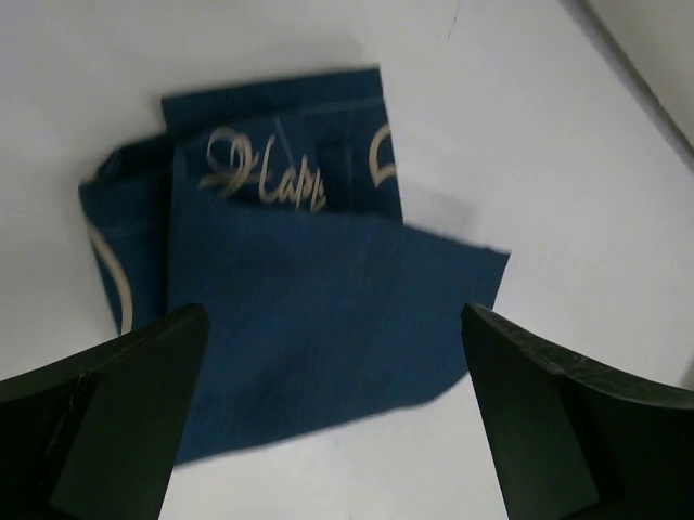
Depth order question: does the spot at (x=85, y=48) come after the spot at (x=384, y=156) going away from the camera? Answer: No
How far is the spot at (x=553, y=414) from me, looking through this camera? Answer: About 8 centimeters
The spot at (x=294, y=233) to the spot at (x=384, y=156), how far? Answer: About 8 centimeters
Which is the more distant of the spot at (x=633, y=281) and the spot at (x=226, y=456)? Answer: The spot at (x=633, y=281)
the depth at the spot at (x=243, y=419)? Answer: About 25 centimeters
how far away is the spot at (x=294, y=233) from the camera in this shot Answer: About 20 centimeters
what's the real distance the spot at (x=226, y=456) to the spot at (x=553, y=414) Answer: About 25 centimeters
